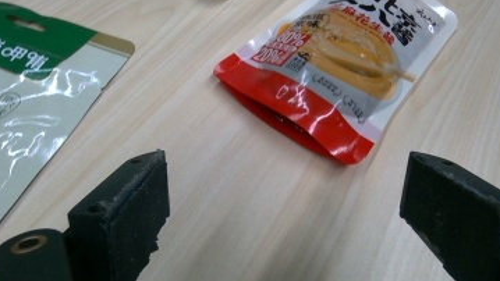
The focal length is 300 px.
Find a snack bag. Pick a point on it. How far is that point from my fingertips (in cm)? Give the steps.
Where the fingertips would meet: pixel (284, 169), depth ≈ 11.4 cm
Snack bag: pixel (323, 75), depth ≈ 15.6 cm
Ahead = object depth − fingertip depth = 15.6 − 11.4 = 4.2 cm
Right of the fingertips ≈ 2.4 cm
Down from the fingertips ≈ -4.5 cm
Distance = √(ahead² + right² + down²) = √(4.2² + 2.4² + (-4.5)²) = 6.6 cm
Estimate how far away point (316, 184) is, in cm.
14.7
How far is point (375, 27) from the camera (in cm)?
17.9
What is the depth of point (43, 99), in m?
0.155
